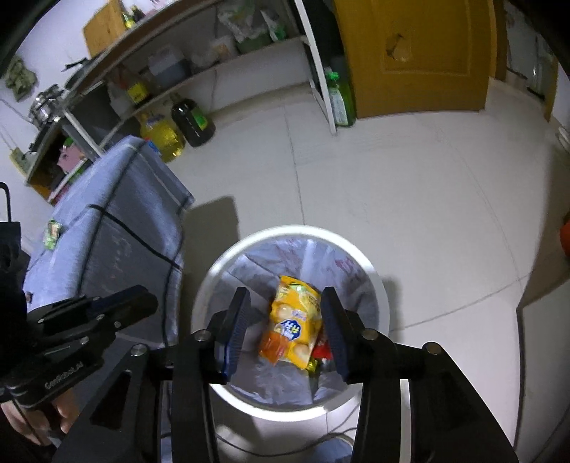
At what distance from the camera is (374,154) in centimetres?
68.1

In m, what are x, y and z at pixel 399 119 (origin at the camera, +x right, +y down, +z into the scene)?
(0.503, -0.523, 0.752)

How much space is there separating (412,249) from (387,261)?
0.257ft

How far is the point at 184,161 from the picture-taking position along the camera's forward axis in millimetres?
1034

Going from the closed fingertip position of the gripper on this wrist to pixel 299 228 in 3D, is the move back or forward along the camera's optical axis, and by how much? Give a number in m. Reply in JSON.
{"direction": "forward", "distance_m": 0.162}

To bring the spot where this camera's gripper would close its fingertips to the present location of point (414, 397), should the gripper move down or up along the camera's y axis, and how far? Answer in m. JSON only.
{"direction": "down", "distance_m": 0.019}

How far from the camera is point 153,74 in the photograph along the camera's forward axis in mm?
675

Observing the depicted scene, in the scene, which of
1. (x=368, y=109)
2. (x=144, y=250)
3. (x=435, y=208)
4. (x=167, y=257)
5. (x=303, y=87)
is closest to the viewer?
(x=144, y=250)

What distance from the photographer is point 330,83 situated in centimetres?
64.2

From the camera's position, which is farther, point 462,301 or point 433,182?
point 433,182

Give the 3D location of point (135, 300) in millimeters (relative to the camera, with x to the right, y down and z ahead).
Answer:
(-103, 42, 124)

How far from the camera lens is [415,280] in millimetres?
445

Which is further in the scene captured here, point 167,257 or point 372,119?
point 372,119

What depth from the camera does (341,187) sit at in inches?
25.47

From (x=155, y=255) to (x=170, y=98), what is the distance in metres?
1.01

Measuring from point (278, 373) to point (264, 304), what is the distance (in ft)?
0.41

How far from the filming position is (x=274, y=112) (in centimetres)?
102.8

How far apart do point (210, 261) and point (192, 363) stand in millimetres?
613

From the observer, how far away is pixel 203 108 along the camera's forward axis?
102.5 centimetres

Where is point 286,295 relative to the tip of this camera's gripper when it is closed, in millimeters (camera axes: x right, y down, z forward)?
(4, 48, 198)

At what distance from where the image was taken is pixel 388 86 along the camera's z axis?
0.65m

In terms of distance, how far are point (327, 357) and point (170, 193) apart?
0.41 meters

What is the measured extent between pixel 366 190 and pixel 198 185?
0.67m

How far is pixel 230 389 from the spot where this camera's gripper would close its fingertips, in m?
0.17

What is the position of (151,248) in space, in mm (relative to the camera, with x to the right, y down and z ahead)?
(-220, 14, 320)

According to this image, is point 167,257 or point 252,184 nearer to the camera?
point 167,257

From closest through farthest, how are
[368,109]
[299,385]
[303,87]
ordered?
[299,385], [368,109], [303,87]
